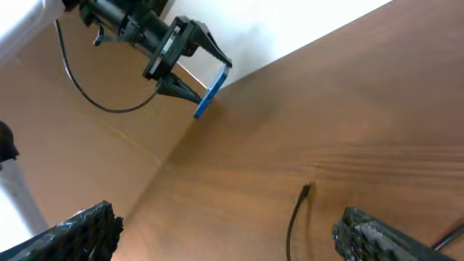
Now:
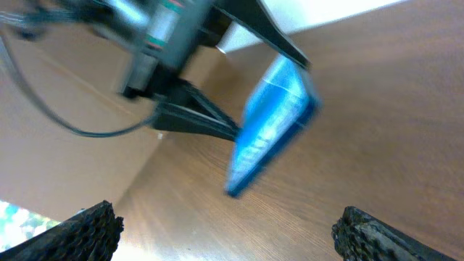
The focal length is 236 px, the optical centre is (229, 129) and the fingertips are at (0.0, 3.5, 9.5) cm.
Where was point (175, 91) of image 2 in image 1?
[169, 78]
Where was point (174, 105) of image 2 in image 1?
[168, 82]
